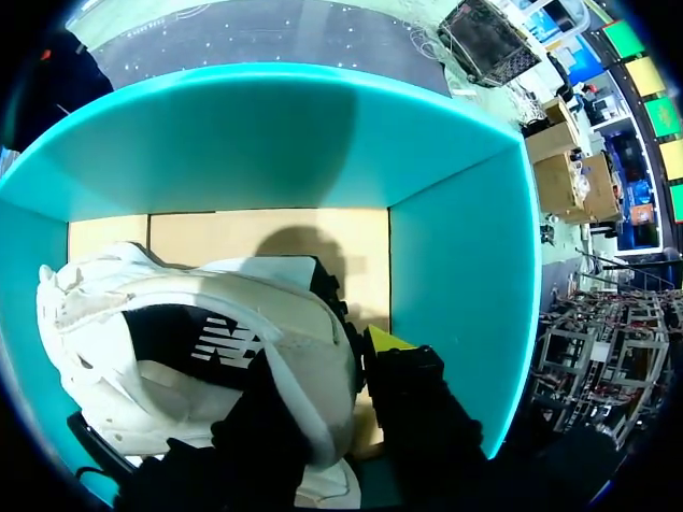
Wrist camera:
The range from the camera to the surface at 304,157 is 9.0 cm.
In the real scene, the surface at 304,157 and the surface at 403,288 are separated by 12.6 cm, point to point.
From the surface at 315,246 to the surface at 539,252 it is 15.1 cm.
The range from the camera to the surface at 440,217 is 12.8 cm.
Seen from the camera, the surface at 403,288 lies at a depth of 17.5 cm.
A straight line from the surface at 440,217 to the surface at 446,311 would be 5.7 cm long.
